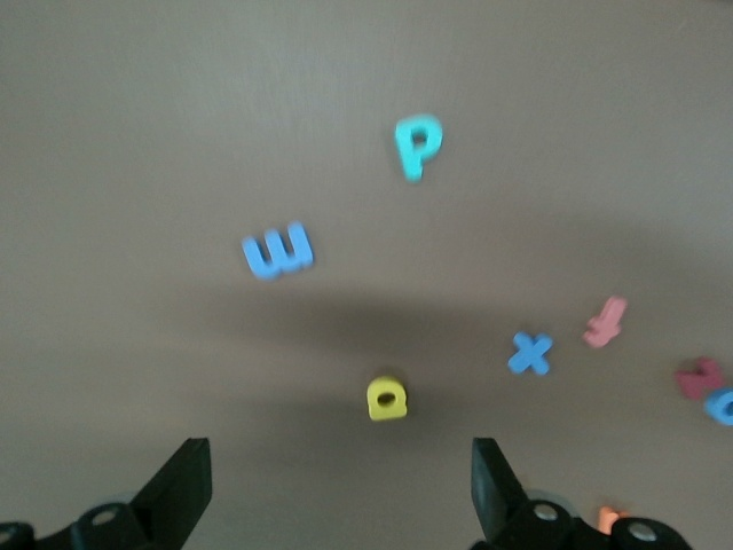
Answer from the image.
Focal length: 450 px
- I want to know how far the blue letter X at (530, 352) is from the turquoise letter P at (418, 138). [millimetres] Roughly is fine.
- 146 mm.
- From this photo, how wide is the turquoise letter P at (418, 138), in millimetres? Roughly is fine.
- 23 mm.
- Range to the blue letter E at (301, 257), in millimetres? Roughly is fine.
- 254 mm.
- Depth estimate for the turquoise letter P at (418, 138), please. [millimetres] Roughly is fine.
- 254 mm.
